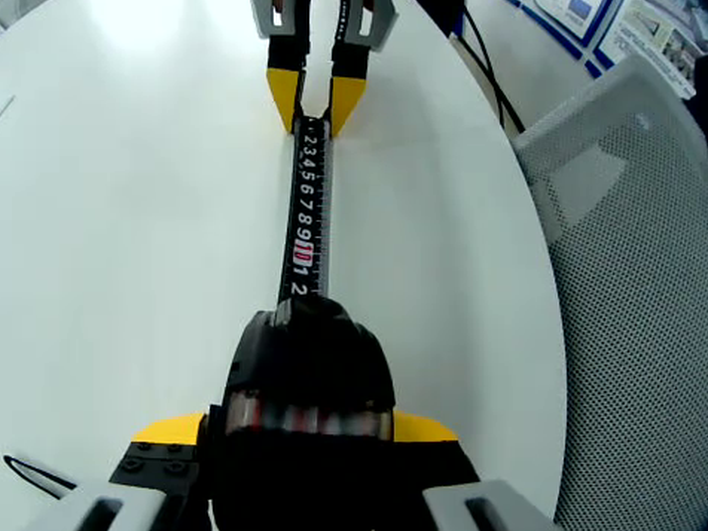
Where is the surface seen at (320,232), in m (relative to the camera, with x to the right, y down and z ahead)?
(-0.018, -0.017, 0.166)

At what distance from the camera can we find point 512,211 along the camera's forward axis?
225 mm

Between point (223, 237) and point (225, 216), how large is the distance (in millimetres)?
14

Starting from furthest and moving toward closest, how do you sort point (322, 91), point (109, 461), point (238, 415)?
point (322, 91) > point (109, 461) > point (238, 415)

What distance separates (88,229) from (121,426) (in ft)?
0.384

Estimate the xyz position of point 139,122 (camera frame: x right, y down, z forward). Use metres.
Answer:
(-0.158, -0.112, 0.178)

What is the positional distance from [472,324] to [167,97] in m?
0.278

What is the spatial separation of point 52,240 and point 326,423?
0.650ft

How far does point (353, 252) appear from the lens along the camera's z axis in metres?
0.173

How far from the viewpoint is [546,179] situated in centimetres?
25.4

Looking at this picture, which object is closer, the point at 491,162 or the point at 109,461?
the point at 109,461

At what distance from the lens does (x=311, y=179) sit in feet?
0.581

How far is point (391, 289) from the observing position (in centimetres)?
17.0

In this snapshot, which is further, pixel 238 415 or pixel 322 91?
pixel 322 91

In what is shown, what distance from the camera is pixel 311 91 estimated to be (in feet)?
0.747

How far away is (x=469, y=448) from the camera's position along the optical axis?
143 mm

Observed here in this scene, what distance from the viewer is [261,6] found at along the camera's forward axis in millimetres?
131

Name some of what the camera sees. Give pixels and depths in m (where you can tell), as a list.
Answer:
- grey mesh chair [632, 281]
- blade [307, 222]: 0.165 m
- tape measure [301, 415]: 0.063 m
